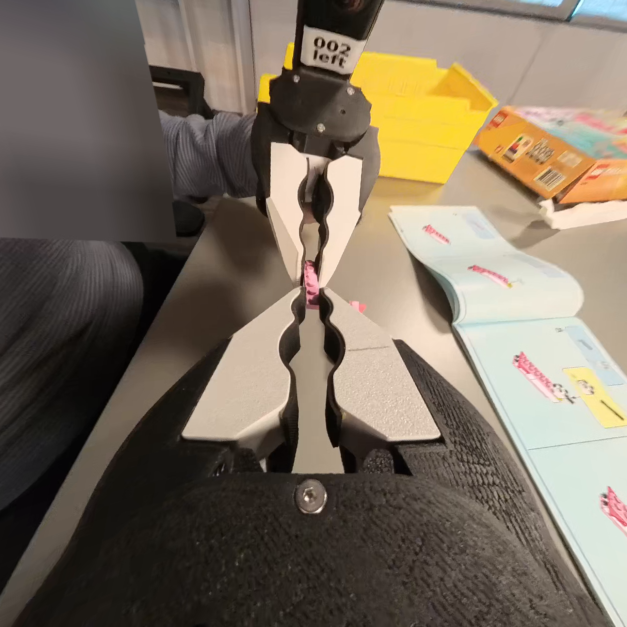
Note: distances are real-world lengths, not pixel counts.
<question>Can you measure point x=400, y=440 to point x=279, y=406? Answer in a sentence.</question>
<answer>The vector from point x=400, y=440 to point x=279, y=406 has a length of 32 mm.</answer>
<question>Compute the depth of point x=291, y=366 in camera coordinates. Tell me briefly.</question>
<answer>Along the camera's viewing axis, point x=291, y=366 is 200 mm out.</answer>
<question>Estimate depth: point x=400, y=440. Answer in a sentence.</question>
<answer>In this image, the depth of point x=400, y=440 is roughly 64 mm.</answer>
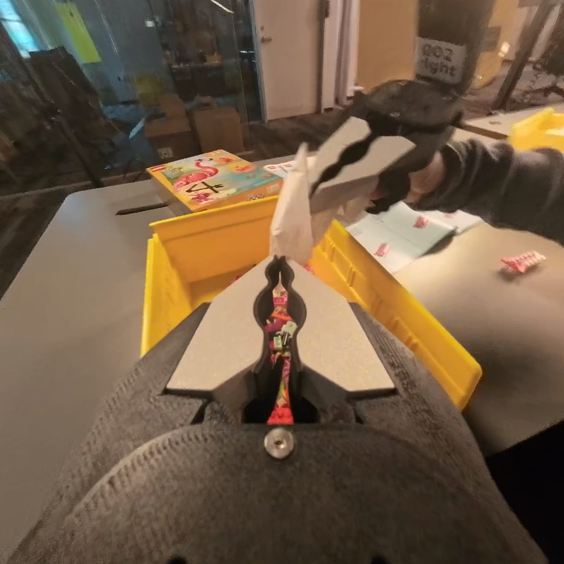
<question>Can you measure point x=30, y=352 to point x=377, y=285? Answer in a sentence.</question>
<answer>The vector from point x=30, y=352 to point x=377, y=285 has a length of 415 mm.</answer>
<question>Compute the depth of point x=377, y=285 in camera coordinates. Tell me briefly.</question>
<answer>Along the camera's viewing axis, point x=377, y=285 is 228 mm out.</answer>
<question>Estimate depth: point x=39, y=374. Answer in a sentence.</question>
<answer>In this image, the depth of point x=39, y=374 is roughly 271 mm.</answer>
